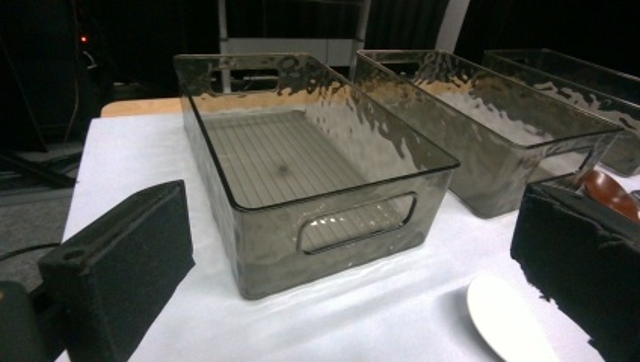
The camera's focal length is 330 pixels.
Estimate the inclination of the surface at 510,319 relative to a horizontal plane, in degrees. Approx. 24°
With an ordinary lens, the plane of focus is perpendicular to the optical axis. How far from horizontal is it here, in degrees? Approx. 54°
